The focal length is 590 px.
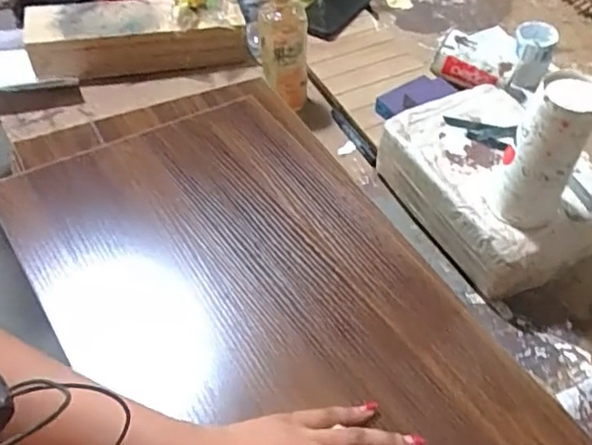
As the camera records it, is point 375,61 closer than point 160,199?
No

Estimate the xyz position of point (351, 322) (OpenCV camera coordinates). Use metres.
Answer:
(0.051, 0.091, 0.538)

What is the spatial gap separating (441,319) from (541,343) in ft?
0.702

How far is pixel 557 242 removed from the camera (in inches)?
27.00

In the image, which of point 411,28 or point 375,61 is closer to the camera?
point 375,61

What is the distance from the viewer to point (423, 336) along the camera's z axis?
53.3cm

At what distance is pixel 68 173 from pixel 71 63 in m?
0.376

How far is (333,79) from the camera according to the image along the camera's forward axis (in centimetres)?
96.0

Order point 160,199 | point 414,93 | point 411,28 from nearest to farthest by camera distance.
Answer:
point 160,199, point 414,93, point 411,28

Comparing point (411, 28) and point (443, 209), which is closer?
point (443, 209)

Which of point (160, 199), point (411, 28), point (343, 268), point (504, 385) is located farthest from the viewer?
point (411, 28)

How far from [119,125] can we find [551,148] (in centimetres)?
48.7

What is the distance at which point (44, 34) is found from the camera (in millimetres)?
950

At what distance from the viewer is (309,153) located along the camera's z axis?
27.27 inches

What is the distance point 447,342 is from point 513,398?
0.072m

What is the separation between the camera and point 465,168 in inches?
28.62

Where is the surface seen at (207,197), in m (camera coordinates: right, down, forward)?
(-0.096, -0.028, 0.644)

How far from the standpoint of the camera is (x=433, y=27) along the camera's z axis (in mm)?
1156

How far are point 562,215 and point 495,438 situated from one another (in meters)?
0.312

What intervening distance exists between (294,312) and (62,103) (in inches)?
24.28

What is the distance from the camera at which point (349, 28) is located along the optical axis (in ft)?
3.461

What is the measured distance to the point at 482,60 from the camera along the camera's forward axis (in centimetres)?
92.8

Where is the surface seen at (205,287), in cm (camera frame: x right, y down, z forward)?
(-8.4, 6.0, 55.4)
